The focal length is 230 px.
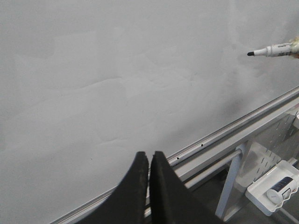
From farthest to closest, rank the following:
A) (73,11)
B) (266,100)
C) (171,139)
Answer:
(266,100), (171,139), (73,11)

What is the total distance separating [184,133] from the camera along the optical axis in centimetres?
29.6

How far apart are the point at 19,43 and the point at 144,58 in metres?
0.093

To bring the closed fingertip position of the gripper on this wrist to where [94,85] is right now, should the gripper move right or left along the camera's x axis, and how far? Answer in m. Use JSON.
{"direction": "left", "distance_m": 0.042}

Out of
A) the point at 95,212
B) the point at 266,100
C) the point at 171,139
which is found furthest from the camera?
the point at 266,100

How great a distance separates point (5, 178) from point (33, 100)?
0.216 ft

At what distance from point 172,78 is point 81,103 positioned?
94mm

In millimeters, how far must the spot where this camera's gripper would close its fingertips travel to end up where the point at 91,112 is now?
90

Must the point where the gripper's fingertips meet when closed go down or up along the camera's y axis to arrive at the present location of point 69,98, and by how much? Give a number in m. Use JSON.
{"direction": "up", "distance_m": 0.036}

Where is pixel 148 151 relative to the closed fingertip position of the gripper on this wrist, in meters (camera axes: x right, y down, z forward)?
(-0.001, 0.023, 0.145)

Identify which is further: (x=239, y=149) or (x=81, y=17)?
(x=239, y=149)

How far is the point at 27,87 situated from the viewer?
15.2 cm

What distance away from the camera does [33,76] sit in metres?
0.150

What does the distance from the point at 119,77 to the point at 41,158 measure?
0.289 feet

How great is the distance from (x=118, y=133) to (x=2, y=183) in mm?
97

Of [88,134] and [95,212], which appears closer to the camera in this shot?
[95,212]

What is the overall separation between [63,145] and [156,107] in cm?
9.5

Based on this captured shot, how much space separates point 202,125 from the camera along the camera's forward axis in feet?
1.035

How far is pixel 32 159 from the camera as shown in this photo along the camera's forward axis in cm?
17.8

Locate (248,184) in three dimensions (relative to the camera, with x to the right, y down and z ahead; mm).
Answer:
(277, 229, 654)

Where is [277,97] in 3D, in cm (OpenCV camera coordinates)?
(25.9, -1.0, 47.4)

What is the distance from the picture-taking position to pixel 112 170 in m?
0.240

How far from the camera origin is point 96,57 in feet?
0.553

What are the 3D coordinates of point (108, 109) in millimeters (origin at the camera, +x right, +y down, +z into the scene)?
(-36, 6, 197)

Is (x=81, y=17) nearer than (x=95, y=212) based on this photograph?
No

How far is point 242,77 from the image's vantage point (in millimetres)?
327

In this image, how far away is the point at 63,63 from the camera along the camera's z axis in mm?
157
